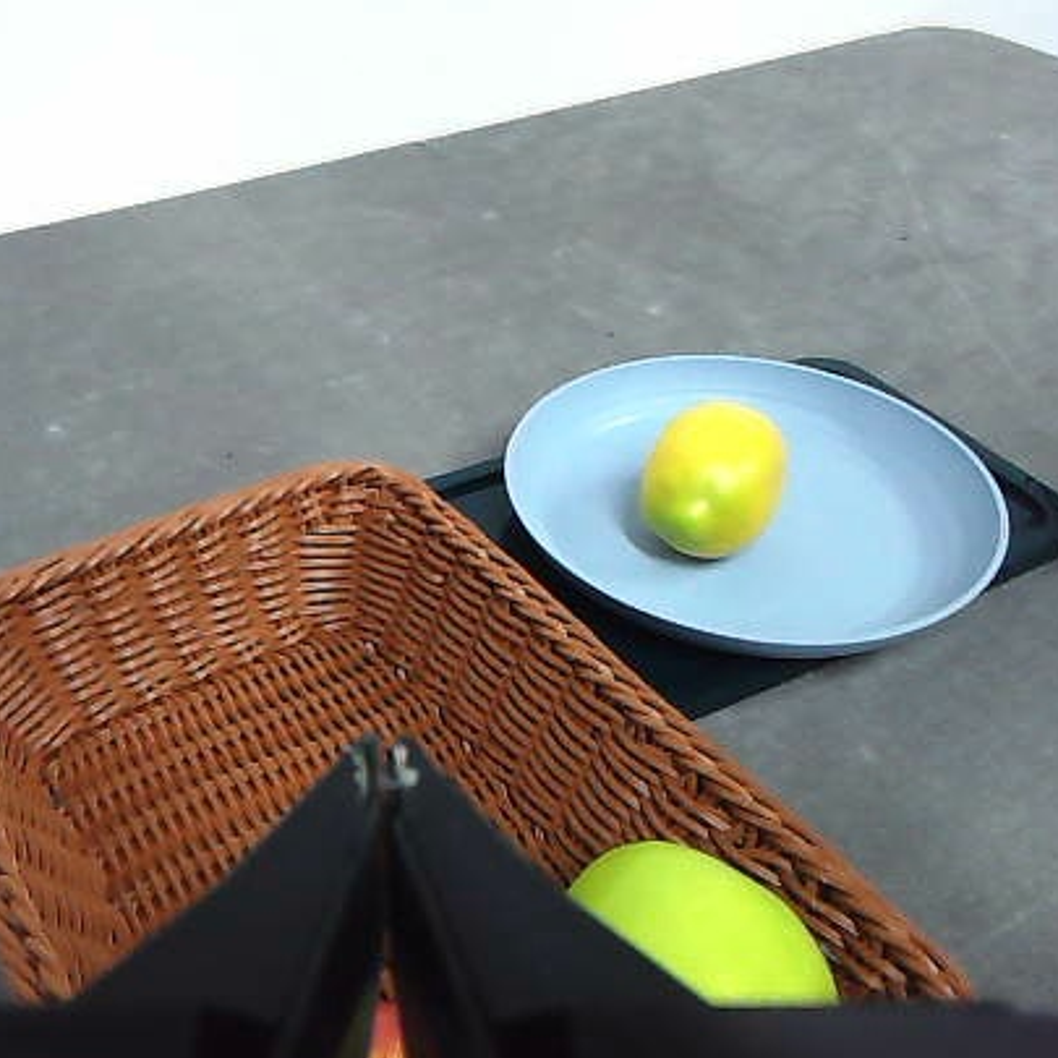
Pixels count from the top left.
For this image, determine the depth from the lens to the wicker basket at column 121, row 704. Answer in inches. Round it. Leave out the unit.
17
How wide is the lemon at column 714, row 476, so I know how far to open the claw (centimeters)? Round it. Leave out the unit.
5
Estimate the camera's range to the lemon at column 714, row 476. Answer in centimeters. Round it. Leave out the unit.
46
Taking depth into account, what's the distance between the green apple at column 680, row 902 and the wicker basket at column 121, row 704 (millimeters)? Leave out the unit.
217
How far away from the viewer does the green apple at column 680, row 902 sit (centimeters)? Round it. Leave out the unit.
28
